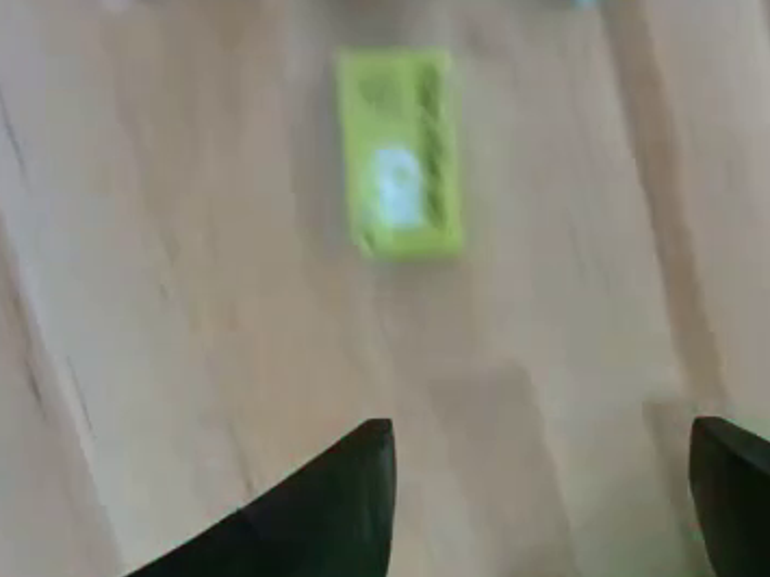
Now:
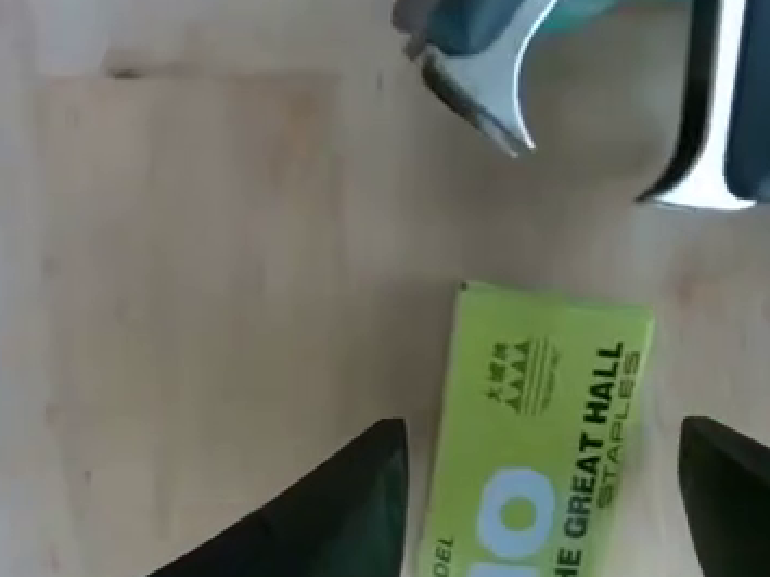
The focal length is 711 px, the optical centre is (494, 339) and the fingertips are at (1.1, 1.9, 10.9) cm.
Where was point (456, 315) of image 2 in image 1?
[340, 74]
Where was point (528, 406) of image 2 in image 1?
[389, 112]
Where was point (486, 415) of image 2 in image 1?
[366, 118]
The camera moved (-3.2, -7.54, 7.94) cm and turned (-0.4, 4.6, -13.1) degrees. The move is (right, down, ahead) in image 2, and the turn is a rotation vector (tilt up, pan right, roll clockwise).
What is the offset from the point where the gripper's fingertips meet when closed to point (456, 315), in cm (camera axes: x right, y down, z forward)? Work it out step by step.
In image 1: (340, 74)
Lens distortion: small
Without the rotation = (340, 74) rotated by (0.4, -4.6, 13.1) degrees = (346, 29)
Disparity in y = 29 - 315 = -286 px
Pixels from centre = 29 - 339 = -310 px
Depth = (focal length * move down - pixels from centre * move ahead) / disparity = (711 * (-7.54) - (-310) * 7.94) / (-286) = (-5360.94 - (-2461.4)) / (-286) = -2899.54 / (-286) = 10.1 cm
Right of the camera = (x - centre x) * depth / focal length = (456 - 494) * 10.1 / 711 = -0.5 cm
Down from the camera = (y - centre y) * depth / focal length = (315 - 339) * 10.1 / 711 = -0.3 cm
From the fingertips = (right, down, depth) - fingertips = (-0.5, -0.3, 10.1) - (1.1, 1.9, 10.9) = (-1.6, -2.2, -0.8) cm
Between the fingers? no
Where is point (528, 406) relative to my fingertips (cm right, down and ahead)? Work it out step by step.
In image 1: (389, 112)
Lens distortion: small
Without the rotation = (389, 112) rotated by (0.4, -4.6, 13.1) degrees = (386, 79)
Disparity in y = 79 - 406 = -327 px
Pixels from centre = 79 - 339 = -260 px
Depth = (focal length * move down - pixels from centre * move ahead) / disparity = (711 * (-7.54) - (-260) * 7.94) / (-327) = (-5360.94 - (-2064.4)) / (-327) = -3296.54 / (-327) = 10.1 cm
Right of the camera = (x - centre x) * depth / focal length = (528 - 494) * 10.1 / 711 = 0.5 cm
Down from the camera = (y - centre y) * depth / focal length = (406 - 339) * 10.1 / 711 = 1.0 cm
From the fingertips = (right, down, depth) - fingertips = (0.5, 1.0, 10.1) - (1.1, 1.9, 10.9) = (-0.6, -0.9, -0.8) cm
Between the fingers? maybe
